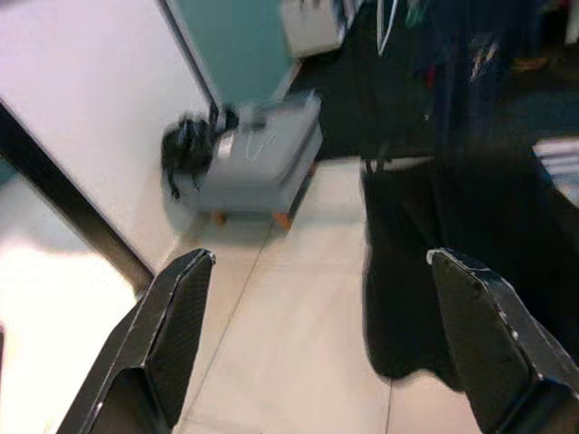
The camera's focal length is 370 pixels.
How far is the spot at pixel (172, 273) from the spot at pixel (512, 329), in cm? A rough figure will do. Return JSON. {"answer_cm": 8}
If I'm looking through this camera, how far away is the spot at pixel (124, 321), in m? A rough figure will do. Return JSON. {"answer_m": 0.08}
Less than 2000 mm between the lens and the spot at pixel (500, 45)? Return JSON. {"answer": true}
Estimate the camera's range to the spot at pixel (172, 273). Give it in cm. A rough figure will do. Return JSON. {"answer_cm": 9}
